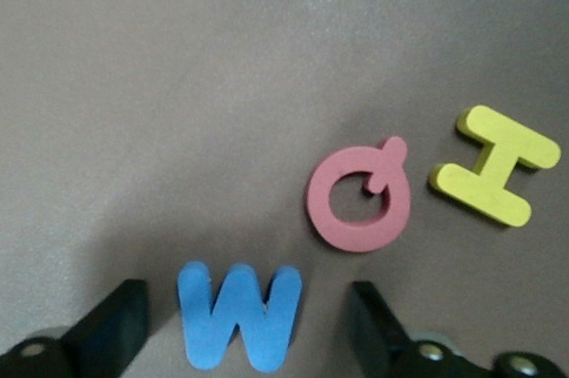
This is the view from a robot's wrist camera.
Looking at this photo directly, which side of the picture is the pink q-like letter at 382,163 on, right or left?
Right

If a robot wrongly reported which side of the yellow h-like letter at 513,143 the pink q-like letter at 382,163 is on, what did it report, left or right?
Right

